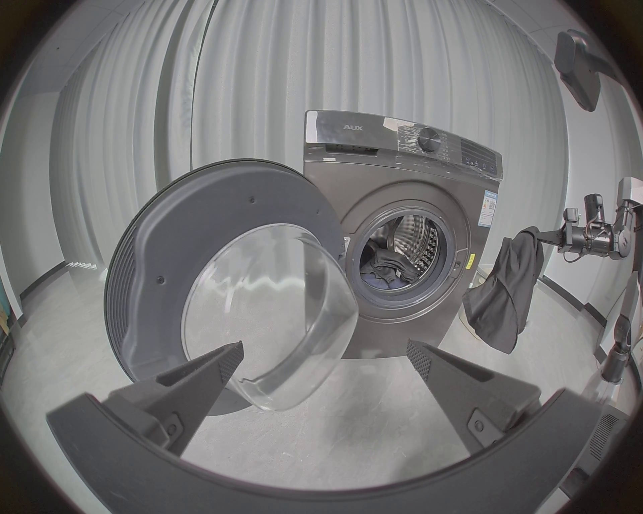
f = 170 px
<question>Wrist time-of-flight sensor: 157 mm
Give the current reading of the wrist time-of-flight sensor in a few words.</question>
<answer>157 mm</answer>
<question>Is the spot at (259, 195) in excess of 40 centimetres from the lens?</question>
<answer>No</answer>
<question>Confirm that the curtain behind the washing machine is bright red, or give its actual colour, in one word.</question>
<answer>Grey</answer>
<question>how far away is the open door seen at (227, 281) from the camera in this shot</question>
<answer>In camera coordinates, the open door seen at (227, 281) has a depth of 19.1 centimetres.</answer>
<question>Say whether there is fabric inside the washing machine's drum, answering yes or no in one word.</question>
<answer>Yes</answer>
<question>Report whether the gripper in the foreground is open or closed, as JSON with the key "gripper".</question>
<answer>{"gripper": "open"}</answer>
